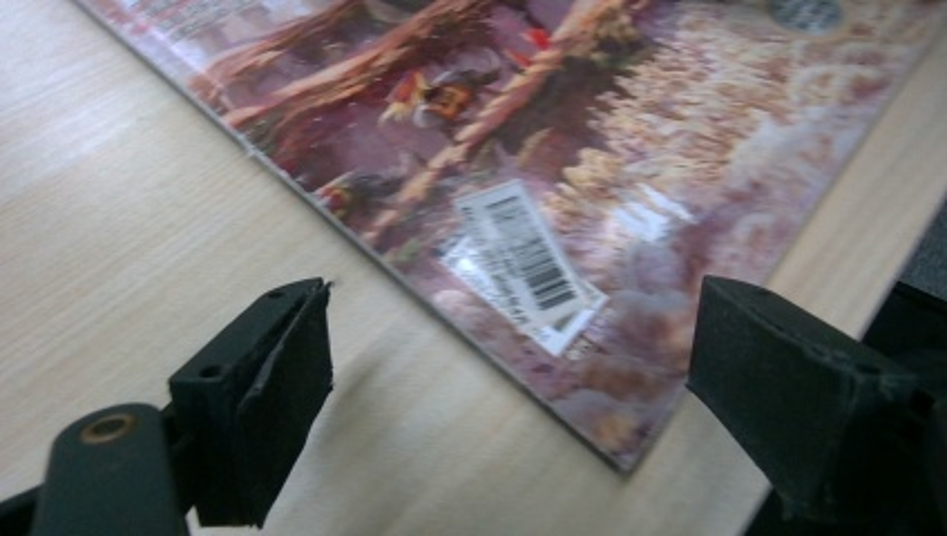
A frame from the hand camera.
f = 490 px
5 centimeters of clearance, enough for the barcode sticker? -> yes
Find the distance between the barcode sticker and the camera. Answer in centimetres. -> 11.6 centimeters
